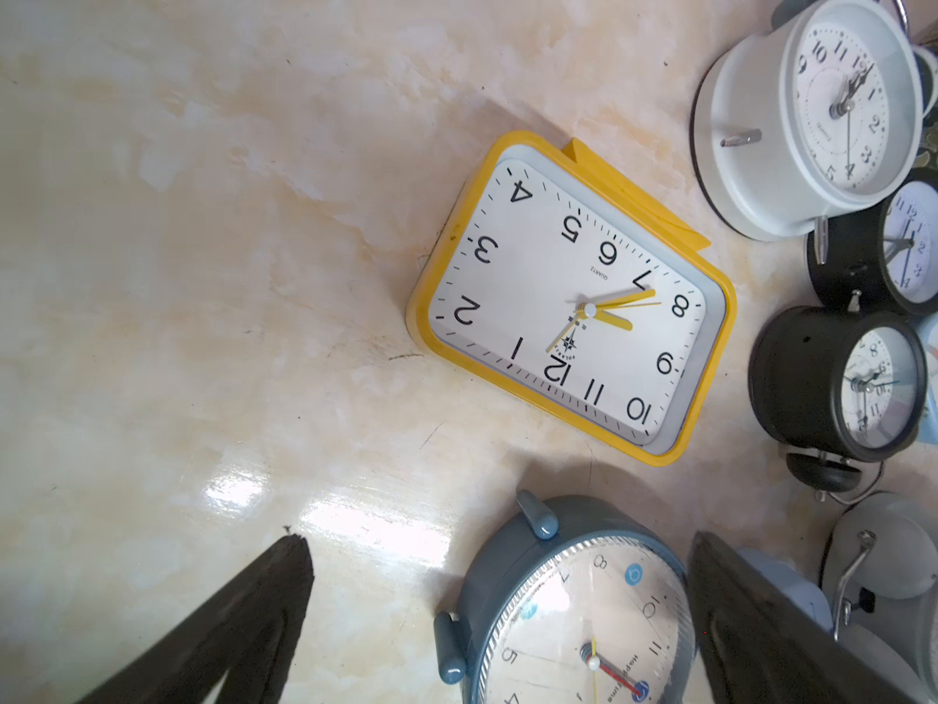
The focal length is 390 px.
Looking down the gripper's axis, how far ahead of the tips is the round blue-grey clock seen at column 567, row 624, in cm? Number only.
4.5
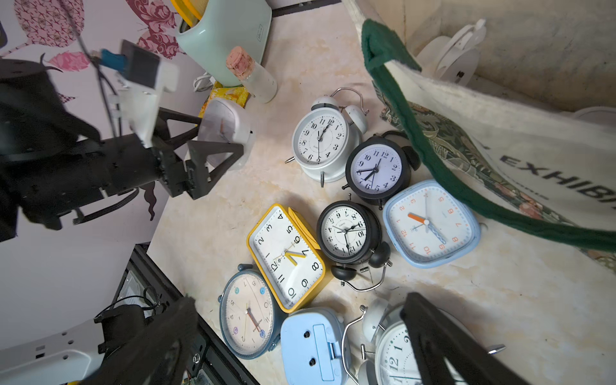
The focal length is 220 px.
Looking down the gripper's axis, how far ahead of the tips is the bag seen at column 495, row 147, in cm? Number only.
7.2
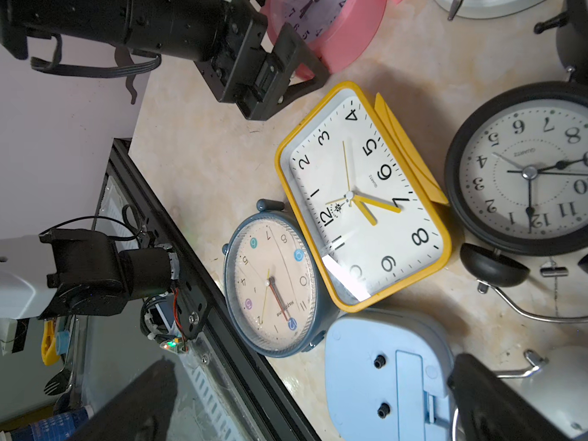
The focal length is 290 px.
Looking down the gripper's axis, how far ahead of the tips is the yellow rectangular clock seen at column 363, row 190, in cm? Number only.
14.1
